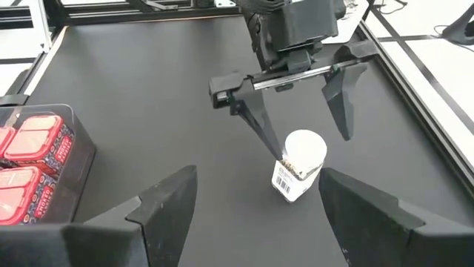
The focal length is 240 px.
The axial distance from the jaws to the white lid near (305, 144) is 5.7 inches.
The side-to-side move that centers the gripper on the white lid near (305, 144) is 2.5 inches right.
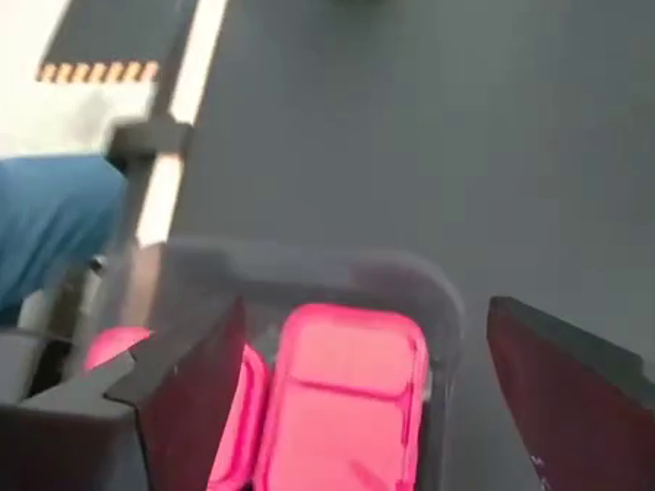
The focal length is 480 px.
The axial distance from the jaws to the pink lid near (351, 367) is 1.2 inches.
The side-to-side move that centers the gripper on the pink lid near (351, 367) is 0.1 inches left.
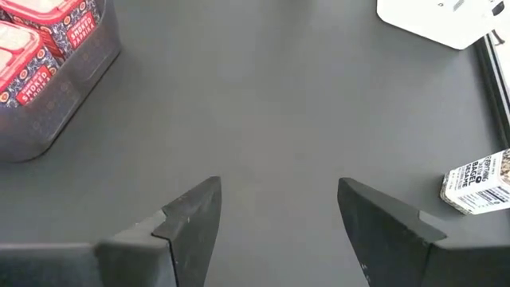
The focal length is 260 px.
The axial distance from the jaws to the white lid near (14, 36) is 4.6 inches.
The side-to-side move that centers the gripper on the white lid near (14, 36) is 7.7 inches left.
